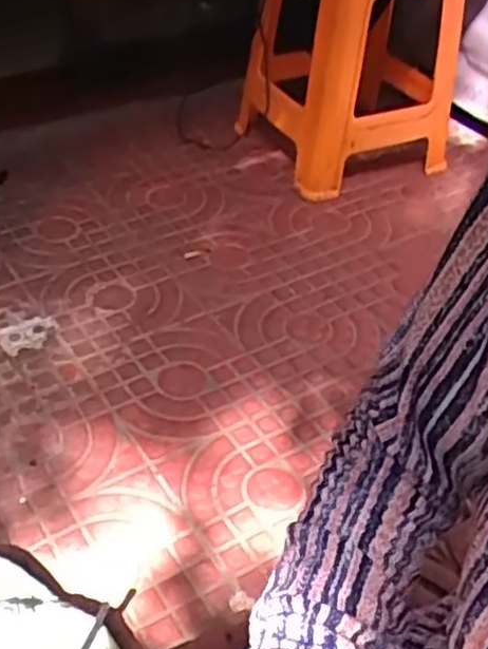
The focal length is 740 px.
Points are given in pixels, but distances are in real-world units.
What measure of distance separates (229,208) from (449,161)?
2.011 ft

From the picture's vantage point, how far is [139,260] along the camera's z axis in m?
1.56

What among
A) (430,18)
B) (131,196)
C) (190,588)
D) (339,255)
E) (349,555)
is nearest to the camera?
(349,555)

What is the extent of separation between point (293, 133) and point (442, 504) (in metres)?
1.41

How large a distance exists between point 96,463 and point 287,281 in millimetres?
603

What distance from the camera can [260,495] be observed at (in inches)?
40.76

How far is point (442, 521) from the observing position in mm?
388

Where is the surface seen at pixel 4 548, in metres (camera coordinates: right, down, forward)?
(-0.310, 0.290, 0.933)

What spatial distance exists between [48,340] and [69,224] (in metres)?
0.45

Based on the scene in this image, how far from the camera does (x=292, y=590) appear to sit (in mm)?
341

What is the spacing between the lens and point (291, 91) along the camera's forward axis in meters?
2.18

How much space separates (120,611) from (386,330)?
0.73 meters

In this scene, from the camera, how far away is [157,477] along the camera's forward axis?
3.426ft

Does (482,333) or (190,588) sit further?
(190,588)

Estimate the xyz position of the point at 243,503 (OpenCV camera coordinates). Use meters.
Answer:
(-0.001, 0.250, 1.017)

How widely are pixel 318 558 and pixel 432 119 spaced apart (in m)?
1.58

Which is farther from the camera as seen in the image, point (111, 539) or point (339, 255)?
point (339, 255)

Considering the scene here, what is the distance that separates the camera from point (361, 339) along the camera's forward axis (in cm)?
134.6

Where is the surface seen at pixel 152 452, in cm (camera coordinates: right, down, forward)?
(-13.6, 18.9, 108.0)

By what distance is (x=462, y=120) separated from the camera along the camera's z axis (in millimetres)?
2121

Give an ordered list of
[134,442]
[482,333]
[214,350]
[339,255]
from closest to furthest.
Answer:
1. [482,333]
2. [134,442]
3. [214,350]
4. [339,255]

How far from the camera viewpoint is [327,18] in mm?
1621

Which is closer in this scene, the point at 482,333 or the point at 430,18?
the point at 482,333
